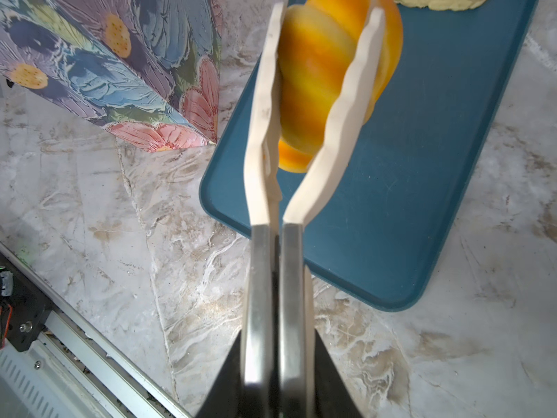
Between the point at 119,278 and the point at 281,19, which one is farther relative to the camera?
the point at 119,278

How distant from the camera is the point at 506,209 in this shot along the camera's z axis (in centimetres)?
22.7

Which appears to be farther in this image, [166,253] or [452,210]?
[166,253]

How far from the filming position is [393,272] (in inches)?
9.33

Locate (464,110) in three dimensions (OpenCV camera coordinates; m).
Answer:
(0.197, -0.097, 0.247)

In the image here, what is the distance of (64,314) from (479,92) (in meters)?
0.59

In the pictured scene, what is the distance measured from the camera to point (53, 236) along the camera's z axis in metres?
0.36

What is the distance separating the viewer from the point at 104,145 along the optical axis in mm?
367

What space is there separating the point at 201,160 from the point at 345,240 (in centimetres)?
21.3

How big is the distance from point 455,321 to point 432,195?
0.11m

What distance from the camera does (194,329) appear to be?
0.28 m

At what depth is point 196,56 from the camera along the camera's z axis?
0.28 meters

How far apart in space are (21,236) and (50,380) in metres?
0.21

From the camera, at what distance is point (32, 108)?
1.396 ft

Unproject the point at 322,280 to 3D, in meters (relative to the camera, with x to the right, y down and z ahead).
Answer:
(0.048, 0.073, 0.255)

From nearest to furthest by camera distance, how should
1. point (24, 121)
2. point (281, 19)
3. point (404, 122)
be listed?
point (281, 19) < point (404, 122) < point (24, 121)

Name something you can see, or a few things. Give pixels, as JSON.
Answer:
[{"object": "striped croissant-like roll", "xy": [314, 83]}]

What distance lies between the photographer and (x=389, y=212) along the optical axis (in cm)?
24.5
